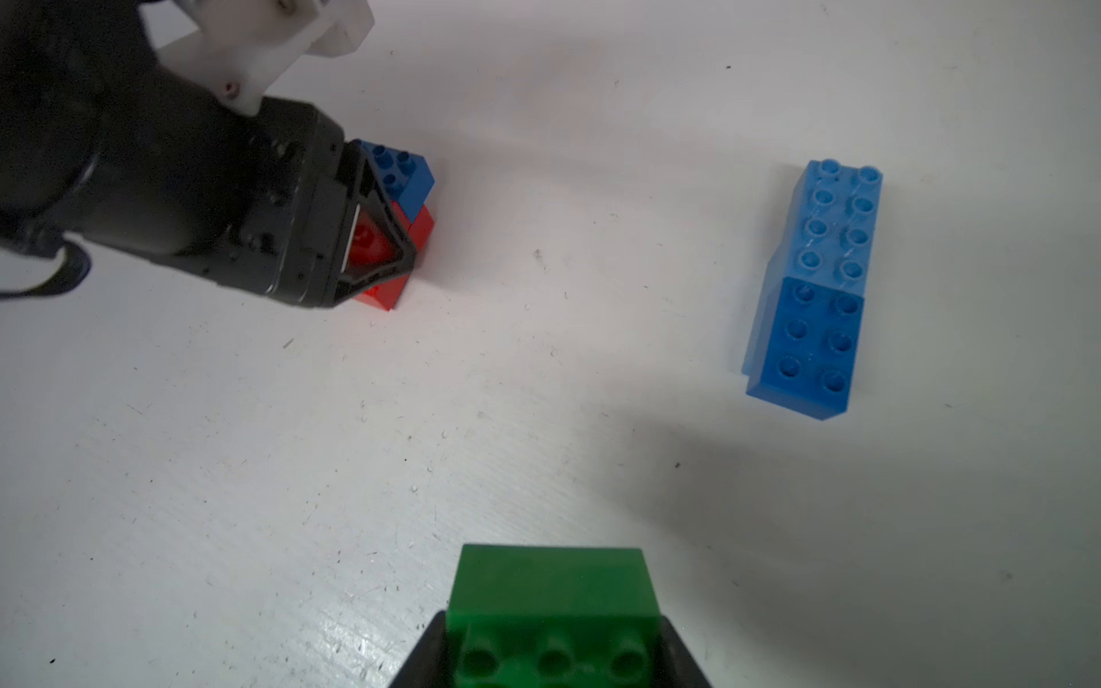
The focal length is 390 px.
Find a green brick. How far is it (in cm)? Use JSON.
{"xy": [552, 612], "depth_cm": 7.3}
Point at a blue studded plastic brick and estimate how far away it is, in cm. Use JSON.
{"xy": [403, 170], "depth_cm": 19.6}
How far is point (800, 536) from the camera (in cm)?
16.3
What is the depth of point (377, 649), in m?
0.180
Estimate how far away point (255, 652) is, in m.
0.189
